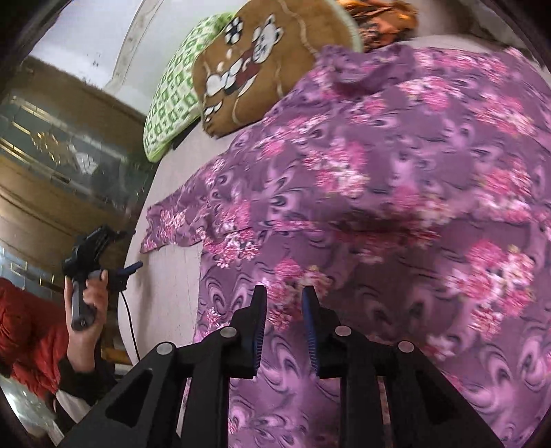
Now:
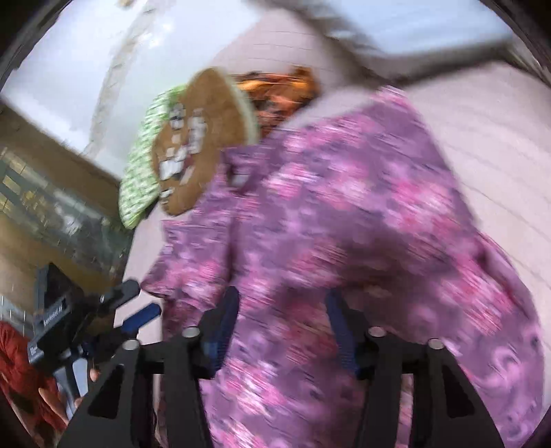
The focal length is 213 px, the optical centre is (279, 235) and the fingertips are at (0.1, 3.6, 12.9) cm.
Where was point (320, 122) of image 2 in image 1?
[446, 51]
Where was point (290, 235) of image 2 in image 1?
[456, 149]
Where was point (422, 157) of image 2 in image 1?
out of view
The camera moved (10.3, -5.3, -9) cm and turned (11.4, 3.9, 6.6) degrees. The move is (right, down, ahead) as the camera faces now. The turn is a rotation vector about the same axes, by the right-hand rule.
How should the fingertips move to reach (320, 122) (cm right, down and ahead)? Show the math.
In image 1: (446, 51)
Lens distortion: too large to triangulate
Estimated depth ~ 24.4 cm
Right of the camera ~ 5.4 cm
Down from the camera ~ -14.6 cm
Offset = (right, down, depth) - fingertips = (5.4, -14.6, 24.4) - (0.1, 3.6, 12.9) = (5.3, -18.2, 11.5) cm
Would closing now pinch that exact spot? no
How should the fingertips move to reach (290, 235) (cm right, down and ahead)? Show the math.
In image 1: (456, 149)
Lens distortion: too large to triangulate
Estimated depth ~ 21.6 cm
Right of the camera = (x - centre x) * depth / focal length = (290 - 279) * 21.6 / 213 = 1.1 cm
Down from the camera = (y - centre y) * depth / focal length = (235 - 235) * 21.6 / 213 = 0.0 cm
Offset = (right, down, depth) - fingertips = (1.1, 0.0, 21.6) - (0.1, 3.6, 12.9) = (1.0, -3.6, 8.7) cm
Would closing now pinch that exact spot? no
